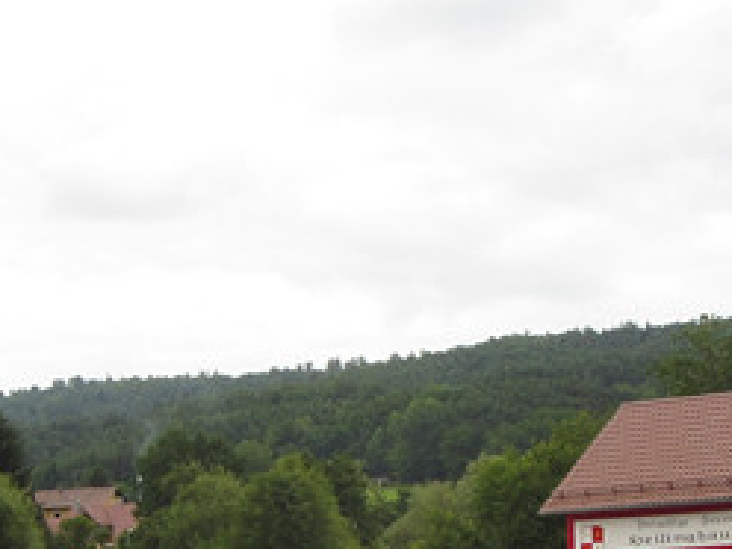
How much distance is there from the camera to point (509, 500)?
65.9 m

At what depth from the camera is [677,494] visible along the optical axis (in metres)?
46.0

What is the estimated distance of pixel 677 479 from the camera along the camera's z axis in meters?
46.7

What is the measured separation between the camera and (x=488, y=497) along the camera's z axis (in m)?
66.4

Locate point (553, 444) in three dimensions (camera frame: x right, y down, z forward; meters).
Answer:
(7.18, 6.49, 67.01)

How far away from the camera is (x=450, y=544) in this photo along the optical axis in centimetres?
6700

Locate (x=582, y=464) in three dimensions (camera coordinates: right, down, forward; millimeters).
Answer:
(6194, 5435, 49943)

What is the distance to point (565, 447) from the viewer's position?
6704 centimetres

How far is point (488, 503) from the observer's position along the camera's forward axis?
66.5 m

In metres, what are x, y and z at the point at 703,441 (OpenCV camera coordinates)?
(9.28, 4.59, 47.82)

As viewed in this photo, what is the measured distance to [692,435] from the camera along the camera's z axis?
48.5 metres

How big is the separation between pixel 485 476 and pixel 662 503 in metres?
21.1

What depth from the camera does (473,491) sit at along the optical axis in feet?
225
